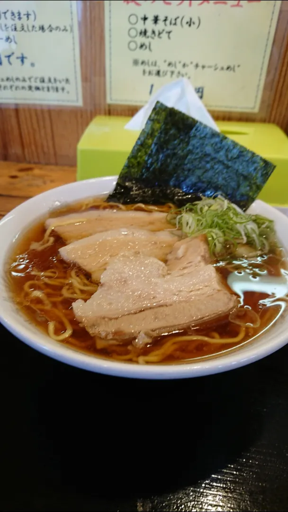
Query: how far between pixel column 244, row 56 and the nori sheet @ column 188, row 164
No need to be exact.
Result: ~114 mm
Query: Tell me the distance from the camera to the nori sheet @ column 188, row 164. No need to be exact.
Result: ~399 mm
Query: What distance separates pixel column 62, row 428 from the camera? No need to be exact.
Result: ~270 mm
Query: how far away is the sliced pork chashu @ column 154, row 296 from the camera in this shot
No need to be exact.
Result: ~308 mm
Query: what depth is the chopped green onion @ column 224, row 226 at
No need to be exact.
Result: ~363 mm
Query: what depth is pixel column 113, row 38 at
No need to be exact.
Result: ~427 mm
